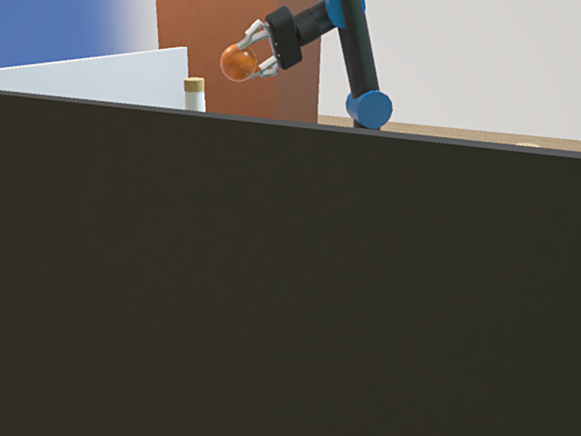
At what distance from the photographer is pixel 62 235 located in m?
0.602

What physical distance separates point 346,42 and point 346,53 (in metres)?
0.024

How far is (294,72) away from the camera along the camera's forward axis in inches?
92.73

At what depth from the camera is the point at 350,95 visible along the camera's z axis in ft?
4.149

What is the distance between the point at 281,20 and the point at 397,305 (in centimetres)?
81.0

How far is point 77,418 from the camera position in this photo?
709 mm

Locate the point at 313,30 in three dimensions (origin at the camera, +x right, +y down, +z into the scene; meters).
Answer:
(0.049, -0.397, 1.151)

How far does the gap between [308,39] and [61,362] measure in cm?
81.2

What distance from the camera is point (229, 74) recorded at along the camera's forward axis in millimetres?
1145

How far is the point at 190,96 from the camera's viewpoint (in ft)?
2.599

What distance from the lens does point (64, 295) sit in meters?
0.636

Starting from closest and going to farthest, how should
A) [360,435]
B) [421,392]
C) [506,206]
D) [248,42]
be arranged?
1. [506,206]
2. [421,392]
3. [360,435]
4. [248,42]

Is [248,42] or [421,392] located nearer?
[421,392]

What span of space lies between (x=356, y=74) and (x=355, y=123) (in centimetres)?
11.2

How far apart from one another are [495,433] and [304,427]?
180mm

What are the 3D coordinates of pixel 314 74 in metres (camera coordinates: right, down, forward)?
(0.113, -0.676, 2.572)

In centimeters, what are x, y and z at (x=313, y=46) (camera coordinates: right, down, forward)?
(10.6, -78.8, 250.2)

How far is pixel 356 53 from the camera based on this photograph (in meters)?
1.175

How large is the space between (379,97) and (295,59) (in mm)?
205

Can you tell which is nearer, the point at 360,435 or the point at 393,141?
the point at 393,141

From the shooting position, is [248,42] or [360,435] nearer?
[360,435]

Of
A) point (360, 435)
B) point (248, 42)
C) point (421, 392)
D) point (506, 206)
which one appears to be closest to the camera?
point (506, 206)

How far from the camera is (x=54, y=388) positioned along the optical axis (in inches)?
27.92
